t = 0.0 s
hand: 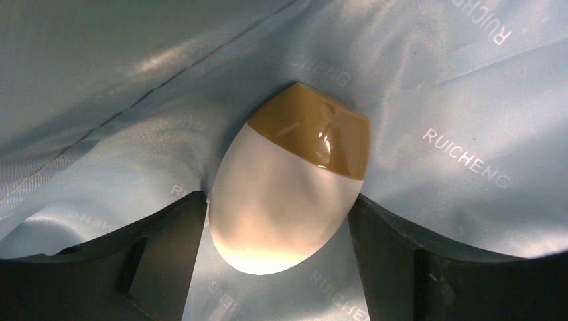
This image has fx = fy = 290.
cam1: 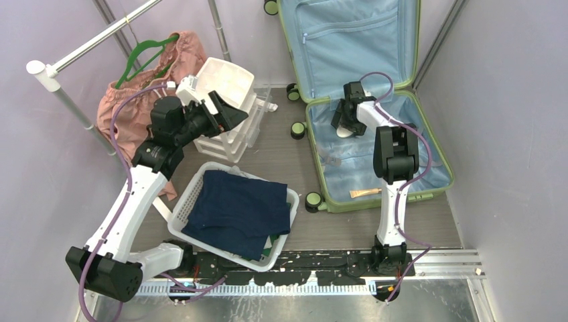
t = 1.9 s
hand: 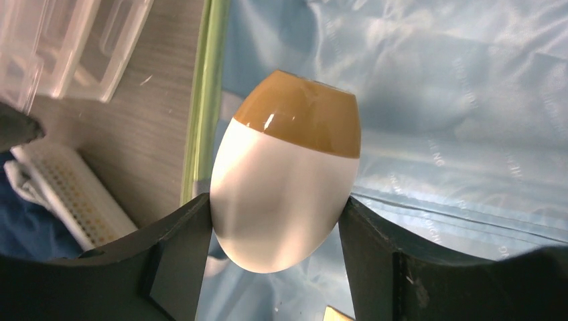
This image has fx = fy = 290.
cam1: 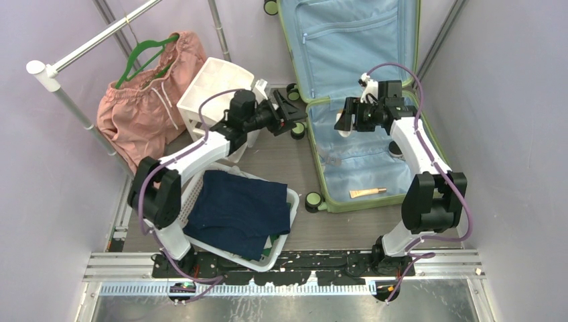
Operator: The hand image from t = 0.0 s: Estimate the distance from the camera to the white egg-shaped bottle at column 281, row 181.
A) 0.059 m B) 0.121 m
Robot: B
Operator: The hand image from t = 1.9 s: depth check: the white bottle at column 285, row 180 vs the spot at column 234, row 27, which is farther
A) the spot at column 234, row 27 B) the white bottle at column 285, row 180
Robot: A
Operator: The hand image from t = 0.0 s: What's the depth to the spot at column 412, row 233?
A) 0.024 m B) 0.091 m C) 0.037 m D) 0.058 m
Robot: B
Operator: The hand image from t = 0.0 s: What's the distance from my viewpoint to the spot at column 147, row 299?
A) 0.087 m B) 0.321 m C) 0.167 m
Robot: A
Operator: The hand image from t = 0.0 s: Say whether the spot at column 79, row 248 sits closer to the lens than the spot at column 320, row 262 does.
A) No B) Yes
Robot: B
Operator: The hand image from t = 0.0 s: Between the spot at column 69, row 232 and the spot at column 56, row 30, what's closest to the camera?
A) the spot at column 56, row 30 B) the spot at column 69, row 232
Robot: A
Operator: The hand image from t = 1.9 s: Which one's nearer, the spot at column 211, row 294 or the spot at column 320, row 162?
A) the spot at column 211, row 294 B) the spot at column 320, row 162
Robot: B
